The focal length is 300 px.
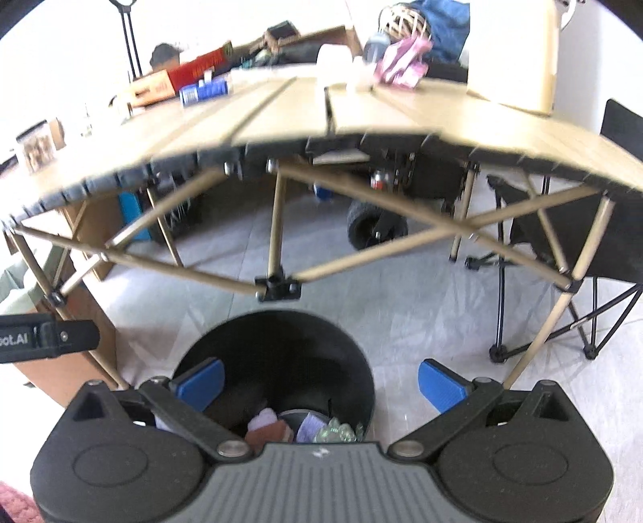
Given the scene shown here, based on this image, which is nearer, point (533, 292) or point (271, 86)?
point (271, 86)

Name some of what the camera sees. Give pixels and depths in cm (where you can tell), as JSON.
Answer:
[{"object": "black folding chair", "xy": [582, 225]}, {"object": "crumpled pink wrapper", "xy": [402, 64], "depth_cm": 28.0}, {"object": "black trash bin", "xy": [277, 334], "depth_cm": 38.3}, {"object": "tan slatted folding tabletop", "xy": [361, 116], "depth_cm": 17.1}, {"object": "collected trash", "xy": [301, 428], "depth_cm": 44.2}]

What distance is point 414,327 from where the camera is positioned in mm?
668

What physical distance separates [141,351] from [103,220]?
538mm

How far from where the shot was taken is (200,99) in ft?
1.178

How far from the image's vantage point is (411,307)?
2.332 ft

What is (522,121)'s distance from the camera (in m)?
0.216

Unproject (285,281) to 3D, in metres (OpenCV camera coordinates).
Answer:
(-0.041, -0.010, 0.326)

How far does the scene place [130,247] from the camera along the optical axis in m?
0.998

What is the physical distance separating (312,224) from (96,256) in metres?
0.758

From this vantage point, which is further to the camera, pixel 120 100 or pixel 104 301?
pixel 104 301

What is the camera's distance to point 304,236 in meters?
0.946

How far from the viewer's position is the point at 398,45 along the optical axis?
0.864ft

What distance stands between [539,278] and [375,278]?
53.5cm

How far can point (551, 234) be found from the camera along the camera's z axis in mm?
350

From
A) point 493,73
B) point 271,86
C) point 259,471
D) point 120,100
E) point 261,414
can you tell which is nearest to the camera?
point 259,471

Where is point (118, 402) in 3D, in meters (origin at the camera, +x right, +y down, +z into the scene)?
(-0.059, 0.032, 0.066)

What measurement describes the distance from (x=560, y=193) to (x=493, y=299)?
1.738 ft
